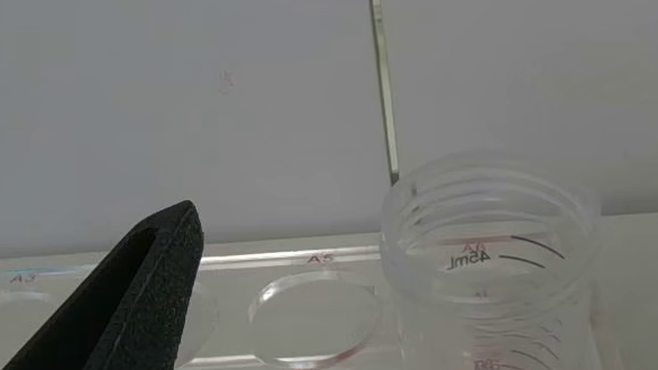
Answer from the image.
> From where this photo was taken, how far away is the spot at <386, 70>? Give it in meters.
Estimated at 0.278 m.
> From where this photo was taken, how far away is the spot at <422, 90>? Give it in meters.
Estimated at 0.282 m.
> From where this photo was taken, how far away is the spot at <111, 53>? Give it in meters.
Estimated at 0.281 m.
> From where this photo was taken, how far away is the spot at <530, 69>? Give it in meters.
Estimated at 0.274 m.
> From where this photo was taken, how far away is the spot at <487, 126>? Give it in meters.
Estimated at 0.290 m.
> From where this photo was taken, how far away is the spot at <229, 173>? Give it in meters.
Estimated at 0.308 m.
